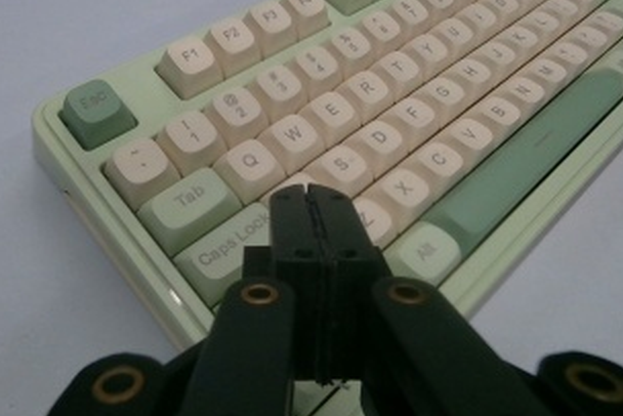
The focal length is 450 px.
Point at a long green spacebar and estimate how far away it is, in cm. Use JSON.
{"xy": [486, 195], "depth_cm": 14.6}
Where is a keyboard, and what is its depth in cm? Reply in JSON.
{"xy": [435, 82], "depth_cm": 17.1}
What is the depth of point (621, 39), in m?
0.21
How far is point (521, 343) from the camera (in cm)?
14.8
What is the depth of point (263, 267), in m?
0.09
